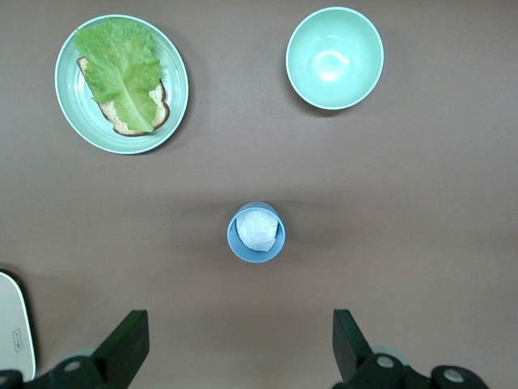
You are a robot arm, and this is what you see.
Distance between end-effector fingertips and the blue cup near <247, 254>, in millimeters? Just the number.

299

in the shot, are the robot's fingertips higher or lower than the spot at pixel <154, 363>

higher

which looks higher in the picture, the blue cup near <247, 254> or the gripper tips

the blue cup near <247, 254>

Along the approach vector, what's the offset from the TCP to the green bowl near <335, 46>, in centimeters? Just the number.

32.0

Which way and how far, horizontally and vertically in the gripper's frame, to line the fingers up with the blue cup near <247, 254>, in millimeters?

left 11 and down 47

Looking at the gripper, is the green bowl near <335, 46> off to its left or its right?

right

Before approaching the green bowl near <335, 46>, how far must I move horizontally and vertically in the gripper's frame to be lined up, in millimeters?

right 119 and up 259

